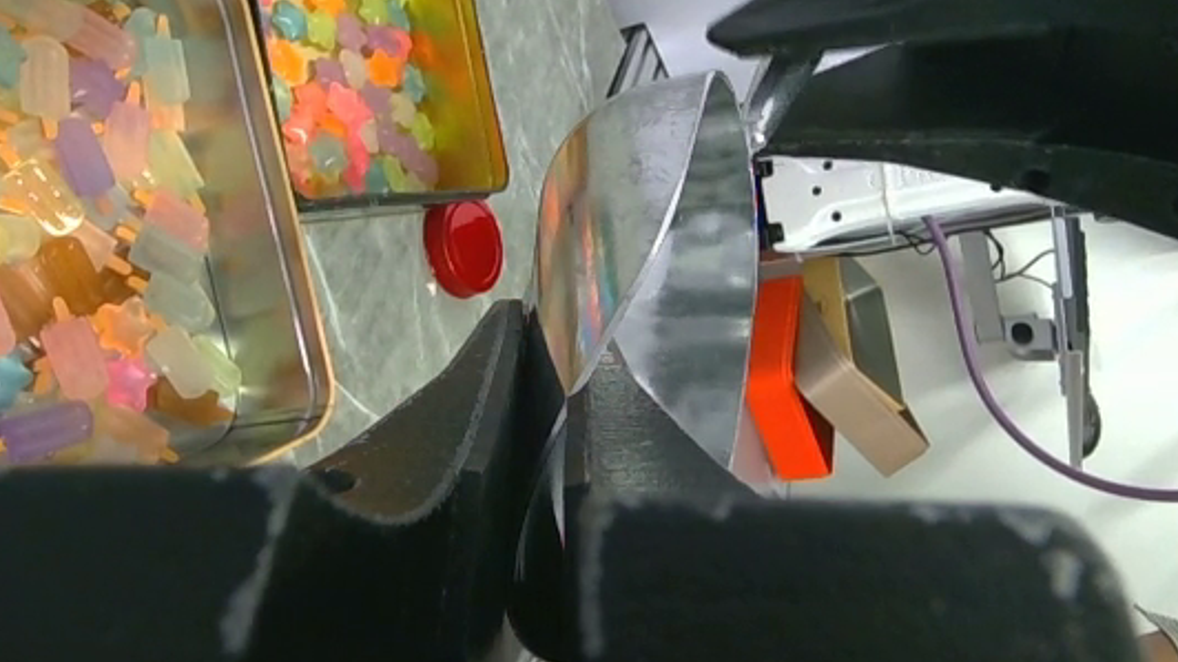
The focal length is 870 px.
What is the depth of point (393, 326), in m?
0.456
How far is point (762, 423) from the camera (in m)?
0.987
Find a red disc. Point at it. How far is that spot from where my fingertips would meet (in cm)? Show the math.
Where the fingertips would meet: pixel (553, 325), depth ≈ 14.9 cm
Red disc: pixel (461, 233), depth ≈ 51.0 cm
Forward = object depth − fingertip depth = 51.0 − 14.9 = 36.1 cm
Right of the fingertips ≈ -6.8 cm
Down from the fingertips ≈ -1.1 cm
Distance = √(forward² + right² + down²) = √(36.1² + (-6.8)² + (-1.1)²) = 36.8 cm
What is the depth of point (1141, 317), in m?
1.122
